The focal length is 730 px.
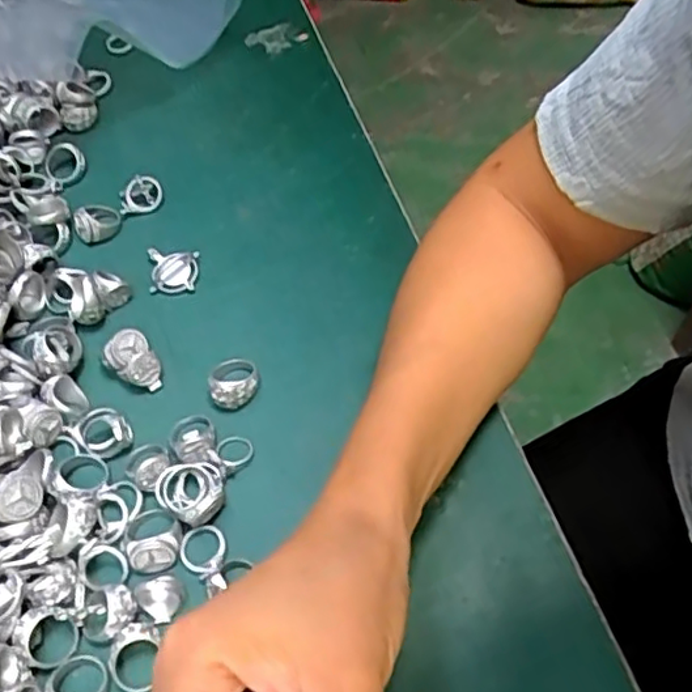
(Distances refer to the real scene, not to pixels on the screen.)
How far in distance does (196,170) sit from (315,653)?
0.339 meters

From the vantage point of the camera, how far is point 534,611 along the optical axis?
0.315 m

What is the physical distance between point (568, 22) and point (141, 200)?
166.3 centimetres

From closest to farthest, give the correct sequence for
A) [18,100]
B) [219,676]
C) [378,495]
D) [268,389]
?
[219,676] → [378,495] → [268,389] → [18,100]

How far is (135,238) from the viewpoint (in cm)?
43.5

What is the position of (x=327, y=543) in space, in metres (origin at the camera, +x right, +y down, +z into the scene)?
(-0.006, 0.062, 0.232)

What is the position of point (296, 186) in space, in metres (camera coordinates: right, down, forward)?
(-0.031, -0.099, 0.453)

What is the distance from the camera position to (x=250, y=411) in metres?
0.373

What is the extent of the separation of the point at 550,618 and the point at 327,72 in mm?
376

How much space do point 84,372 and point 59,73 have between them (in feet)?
0.842

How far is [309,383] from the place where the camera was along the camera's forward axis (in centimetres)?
38.3

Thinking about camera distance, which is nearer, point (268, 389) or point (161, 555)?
point (161, 555)

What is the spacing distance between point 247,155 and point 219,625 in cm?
33.4

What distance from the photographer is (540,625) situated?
0.311 metres

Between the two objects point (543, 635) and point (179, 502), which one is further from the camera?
point (179, 502)

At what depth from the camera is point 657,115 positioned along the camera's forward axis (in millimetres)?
291

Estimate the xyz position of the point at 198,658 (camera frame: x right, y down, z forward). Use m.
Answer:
(-0.041, 0.086, 0.205)

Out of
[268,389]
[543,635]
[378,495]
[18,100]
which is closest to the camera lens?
[378,495]

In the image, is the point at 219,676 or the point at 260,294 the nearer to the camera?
the point at 219,676

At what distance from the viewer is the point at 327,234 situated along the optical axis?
43.0 cm

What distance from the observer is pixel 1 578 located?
313 millimetres

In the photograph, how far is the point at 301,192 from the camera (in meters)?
0.451

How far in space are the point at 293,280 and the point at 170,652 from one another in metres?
0.244
